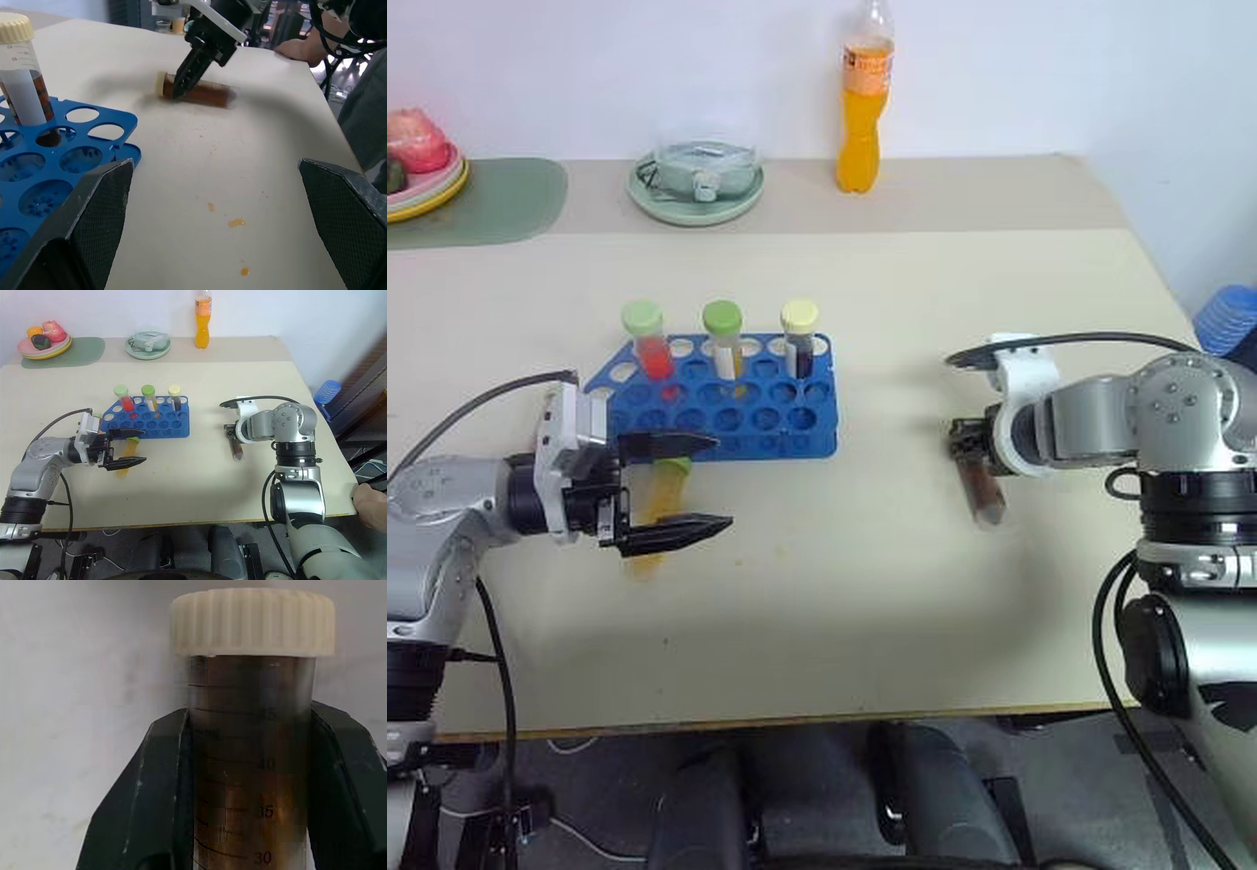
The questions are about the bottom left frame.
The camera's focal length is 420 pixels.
In the depth comparison of the dark brown tube at (252,773) and the point at (50,738), the closer one is the dark brown tube at (252,773).
The distance separating the dark brown tube at (252,773) and the point at (102,717) is roughly 4.8 cm.
From the camera's viewpoint, the closer of the point at (275,730) and the point at (56,772) is the point at (275,730).
The distance from the camera to the point at (162,678) comes out to 10.7 cm.
The distance from the camera to the point at (57,793) comes out to 11.7 cm.
The point at (91,617) is at a depth of 10.6 cm.
The distance of the point at (56,772) from the point at (275,730) is about 6.5 cm.
The distance separating the point at (50,738) and the point at (162,678) is roughly 3.5 cm.
